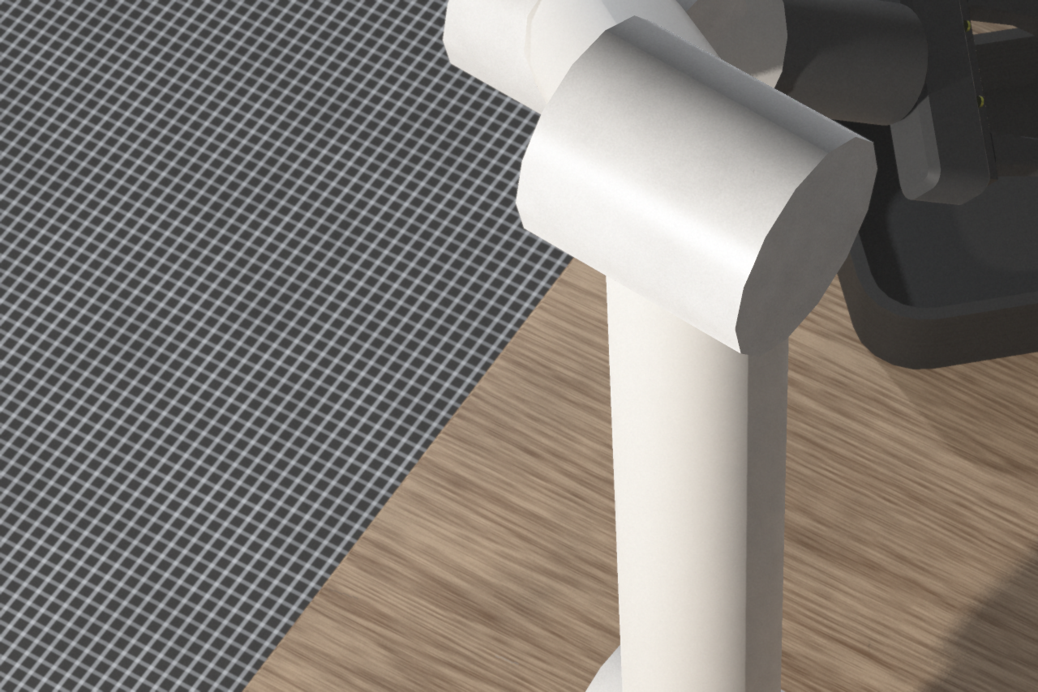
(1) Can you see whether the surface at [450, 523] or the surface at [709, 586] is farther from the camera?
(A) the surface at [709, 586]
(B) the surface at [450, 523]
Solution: B
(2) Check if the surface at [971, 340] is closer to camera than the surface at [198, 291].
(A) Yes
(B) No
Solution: A
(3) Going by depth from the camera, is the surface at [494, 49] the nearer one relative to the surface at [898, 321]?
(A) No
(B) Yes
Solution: B
